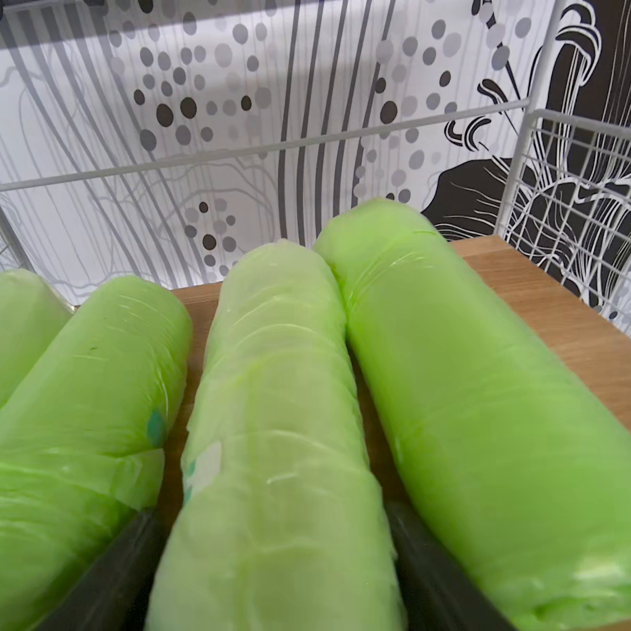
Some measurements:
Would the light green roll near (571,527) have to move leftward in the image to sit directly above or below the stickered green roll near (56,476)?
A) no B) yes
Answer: B
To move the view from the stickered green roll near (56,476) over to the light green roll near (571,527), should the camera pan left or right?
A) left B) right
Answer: B
